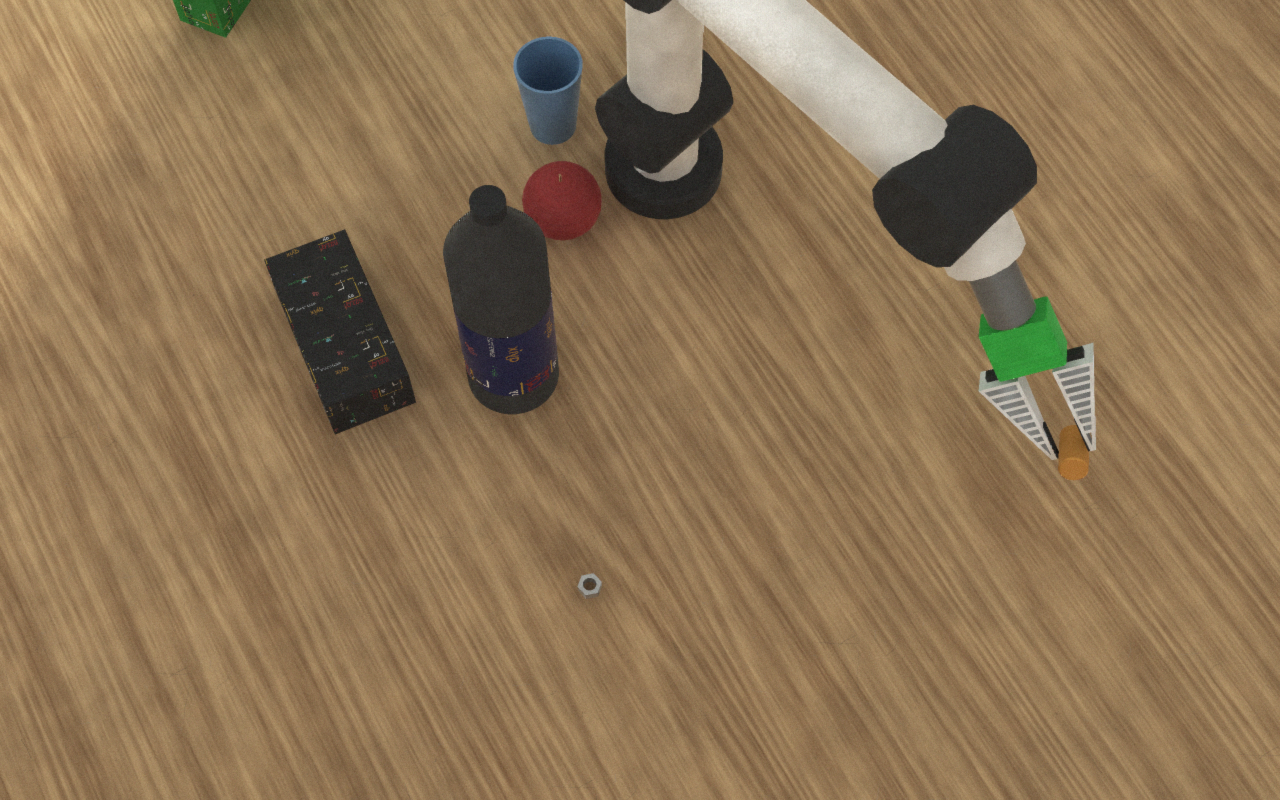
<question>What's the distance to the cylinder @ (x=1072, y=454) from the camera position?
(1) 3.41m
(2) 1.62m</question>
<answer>(2)</answer>
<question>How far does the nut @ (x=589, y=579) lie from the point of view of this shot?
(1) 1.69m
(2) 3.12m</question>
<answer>(1)</answer>
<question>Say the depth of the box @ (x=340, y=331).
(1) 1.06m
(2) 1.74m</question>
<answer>(2)</answer>
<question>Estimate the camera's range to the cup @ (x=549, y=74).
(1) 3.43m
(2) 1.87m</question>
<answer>(2)</answer>
